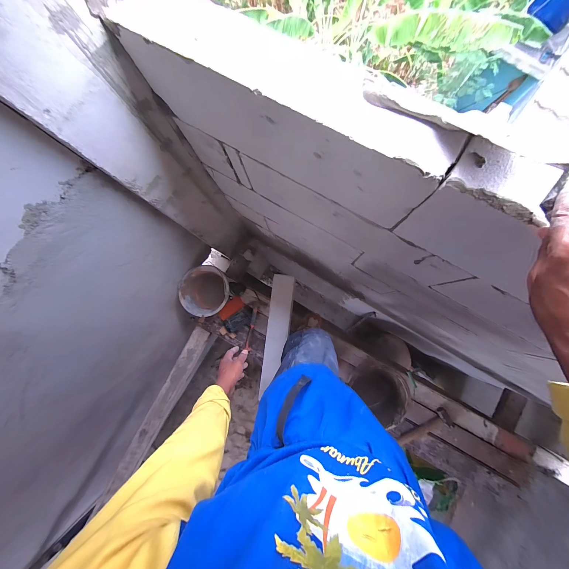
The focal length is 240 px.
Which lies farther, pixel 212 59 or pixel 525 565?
pixel 525 565

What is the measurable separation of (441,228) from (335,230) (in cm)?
29.2

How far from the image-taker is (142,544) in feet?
0.630

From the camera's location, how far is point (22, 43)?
1.119 ft

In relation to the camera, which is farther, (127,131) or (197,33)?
(127,131)

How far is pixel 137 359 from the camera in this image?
1250 millimetres

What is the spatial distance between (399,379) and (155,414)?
1364mm

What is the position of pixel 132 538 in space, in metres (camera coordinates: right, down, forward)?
(-0.127, 0.212, 0.200)

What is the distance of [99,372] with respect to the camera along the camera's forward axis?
1.009 metres

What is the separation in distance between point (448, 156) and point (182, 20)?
0.454 metres

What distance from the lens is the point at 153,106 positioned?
55.0 centimetres

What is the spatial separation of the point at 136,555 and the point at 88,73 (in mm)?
669

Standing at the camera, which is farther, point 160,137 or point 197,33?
point 160,137

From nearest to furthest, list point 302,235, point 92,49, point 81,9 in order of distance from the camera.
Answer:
point 81,9 < point 92,49 < point 302,235

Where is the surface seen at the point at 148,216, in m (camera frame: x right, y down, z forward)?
(-0.457, -0.229, 0.801)

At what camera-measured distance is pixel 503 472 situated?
1.193 metres

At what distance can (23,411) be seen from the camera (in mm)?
779

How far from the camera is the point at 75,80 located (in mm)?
414

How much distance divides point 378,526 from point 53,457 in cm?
146.8

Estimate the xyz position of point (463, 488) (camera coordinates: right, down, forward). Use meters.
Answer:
(0.937, 1.070, 1.252)

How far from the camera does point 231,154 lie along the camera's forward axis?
2.004 ft

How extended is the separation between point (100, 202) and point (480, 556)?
244.4 centimetres

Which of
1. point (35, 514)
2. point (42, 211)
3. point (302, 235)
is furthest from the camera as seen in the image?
point (35, 514)
